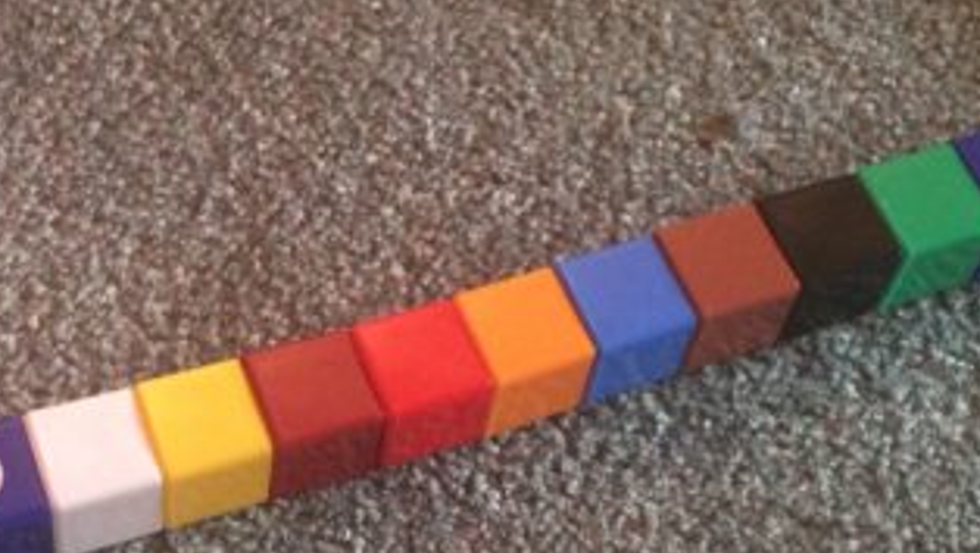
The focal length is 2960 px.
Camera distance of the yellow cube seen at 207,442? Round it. About 48 cm.
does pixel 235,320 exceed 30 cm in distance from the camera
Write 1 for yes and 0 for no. 1
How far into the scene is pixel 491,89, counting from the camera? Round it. About 54 cm.
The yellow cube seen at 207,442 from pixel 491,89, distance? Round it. About 10 cm.
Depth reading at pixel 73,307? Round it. About 52 cm.
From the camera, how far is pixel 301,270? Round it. About 52 cm.
